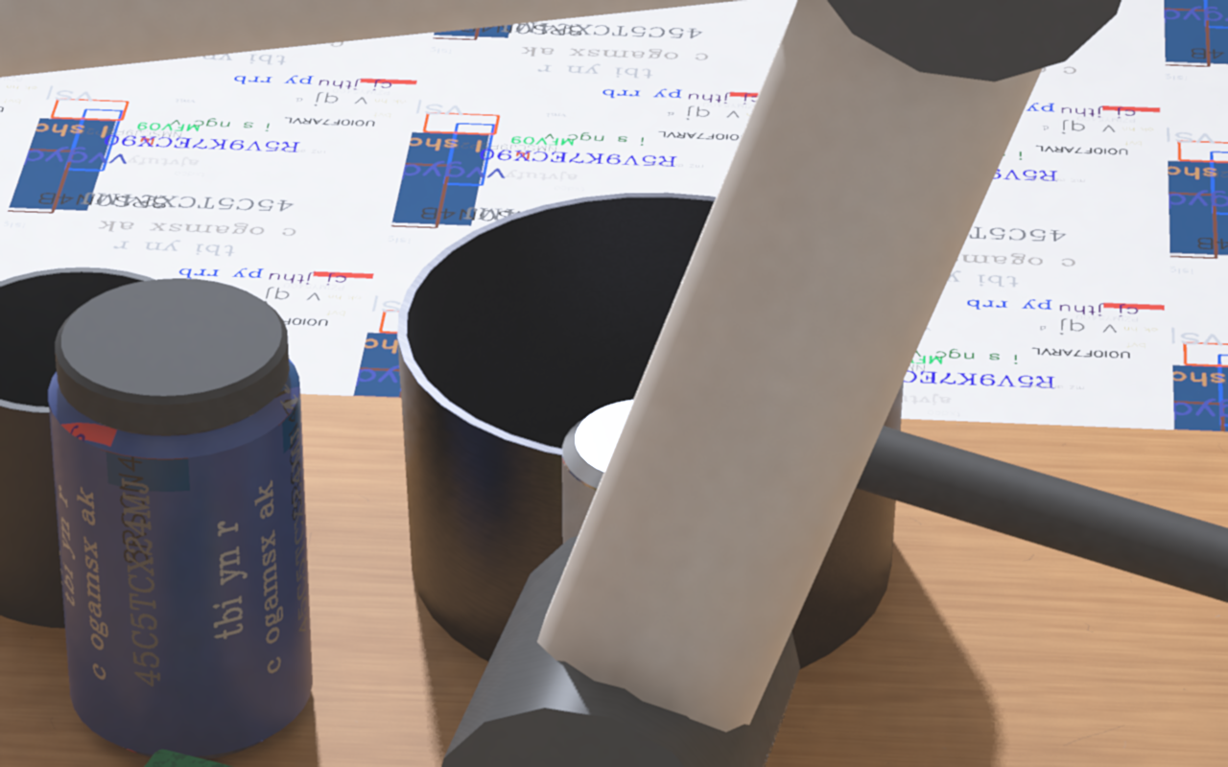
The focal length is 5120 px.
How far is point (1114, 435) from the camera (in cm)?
182.2
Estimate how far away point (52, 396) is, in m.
1.619
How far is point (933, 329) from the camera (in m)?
3.031
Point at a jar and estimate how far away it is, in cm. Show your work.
Location: (181, 518)
Edges: (169, 278), (189, 755)
Span in pixels = sqrt((189 - 169)^2 + (755 - 278)^2) = 477 px
Real span: about 15.4 cm
Depth = focal length * real span / span in pixels = 5120 * 15.4 / 477 = 165.3 cm
